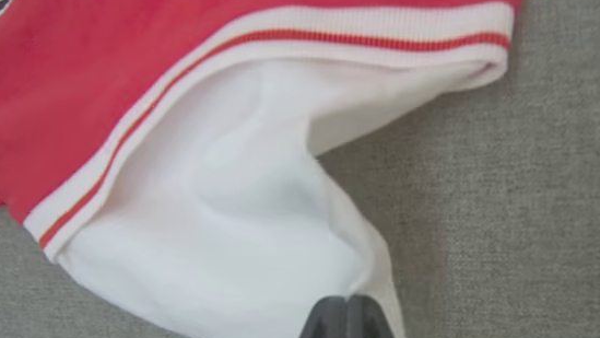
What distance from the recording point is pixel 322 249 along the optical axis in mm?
124

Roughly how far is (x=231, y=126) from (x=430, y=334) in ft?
0.24

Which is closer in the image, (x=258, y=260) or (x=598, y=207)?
(x=598, y=207)

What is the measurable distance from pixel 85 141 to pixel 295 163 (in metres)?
0.08

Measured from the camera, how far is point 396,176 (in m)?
0.13

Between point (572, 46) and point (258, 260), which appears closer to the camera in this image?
point (572, 46)

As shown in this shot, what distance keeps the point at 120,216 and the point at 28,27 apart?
76mm

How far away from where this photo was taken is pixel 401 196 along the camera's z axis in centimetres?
13.1

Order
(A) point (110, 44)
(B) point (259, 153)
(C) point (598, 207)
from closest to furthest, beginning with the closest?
(C) point (598, 207) → (B) point (259, 153) → (A) point (110, 44)

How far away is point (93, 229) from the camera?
16.3cm

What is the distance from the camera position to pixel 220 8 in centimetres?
14.6

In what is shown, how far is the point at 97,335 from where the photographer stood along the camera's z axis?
0.19 m

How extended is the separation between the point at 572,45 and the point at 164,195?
0.356 feet

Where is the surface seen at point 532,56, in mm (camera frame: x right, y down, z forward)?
(51, -25, 117)

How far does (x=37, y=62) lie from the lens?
190 millimetres

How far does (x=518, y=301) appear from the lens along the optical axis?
0.12 m

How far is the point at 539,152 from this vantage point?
0.374 ft

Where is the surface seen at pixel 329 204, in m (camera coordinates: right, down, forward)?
(0.006, 0.008, 0.117)

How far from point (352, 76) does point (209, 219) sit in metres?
0.05

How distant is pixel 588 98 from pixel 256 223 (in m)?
0.08

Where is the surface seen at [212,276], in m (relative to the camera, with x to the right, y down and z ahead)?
(-0.023, 0.028, 0.142)

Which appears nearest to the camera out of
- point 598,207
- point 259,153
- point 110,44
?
point 598,207

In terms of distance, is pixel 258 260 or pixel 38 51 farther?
pixel 38 51
